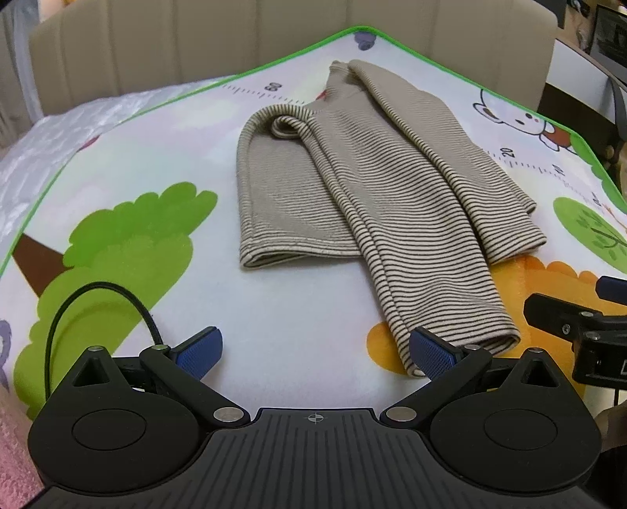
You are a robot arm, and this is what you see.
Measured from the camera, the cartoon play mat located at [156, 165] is 0.290 m away.
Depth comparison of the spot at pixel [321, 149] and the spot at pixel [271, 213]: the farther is the spot at pixel [321, 149].
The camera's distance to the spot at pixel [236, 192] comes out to 0.264 m.
